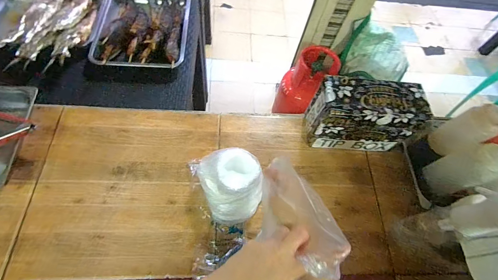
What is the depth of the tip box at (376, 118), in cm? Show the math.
Endpoints: (306, 109), (431, 118)
Actual size ≈ 30.6 cm
Apparent size = √((431 - 306)² + (118 - 109)²) = 125 px
Focal length ≈ 260 px
Depth = focal length · actual size / apparent size = 260 · 30.6 / 125 = 63.6 cm
